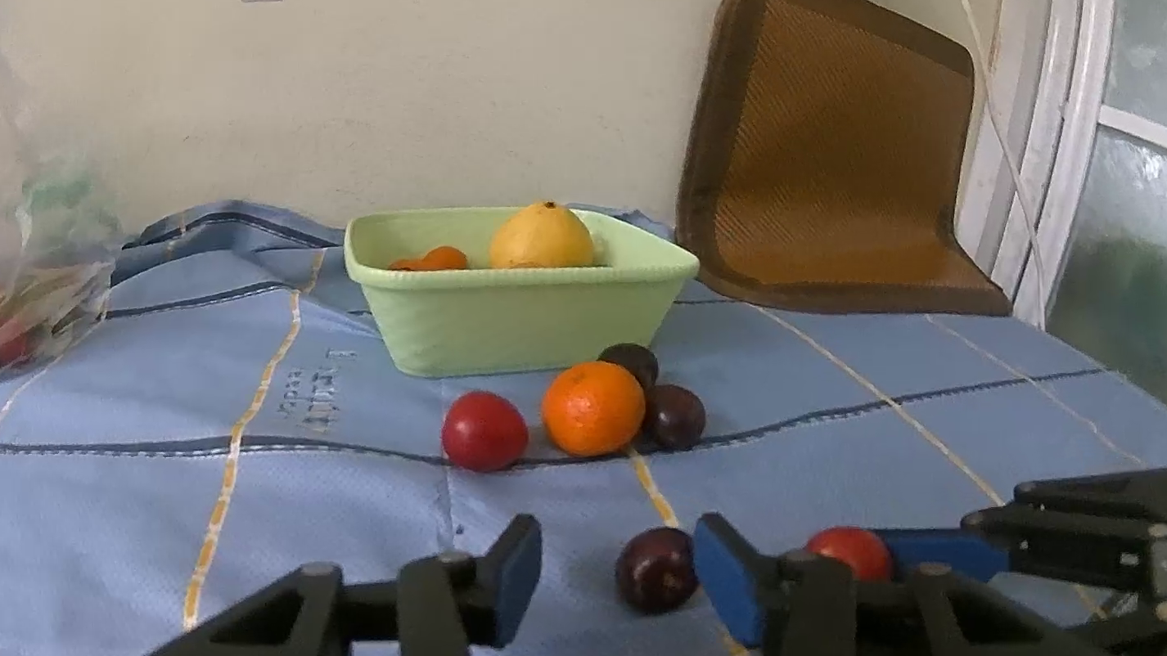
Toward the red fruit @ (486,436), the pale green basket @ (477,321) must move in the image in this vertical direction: down.
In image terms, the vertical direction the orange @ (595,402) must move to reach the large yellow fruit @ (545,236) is up.
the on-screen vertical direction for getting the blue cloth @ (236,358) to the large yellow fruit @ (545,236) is up
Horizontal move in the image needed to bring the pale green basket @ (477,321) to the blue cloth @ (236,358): left.
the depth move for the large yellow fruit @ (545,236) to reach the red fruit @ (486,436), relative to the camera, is closer
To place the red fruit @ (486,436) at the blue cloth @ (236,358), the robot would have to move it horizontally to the left in the image.
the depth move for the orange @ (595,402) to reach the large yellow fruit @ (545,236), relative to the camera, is farther
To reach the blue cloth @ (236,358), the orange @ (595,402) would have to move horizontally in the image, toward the left.
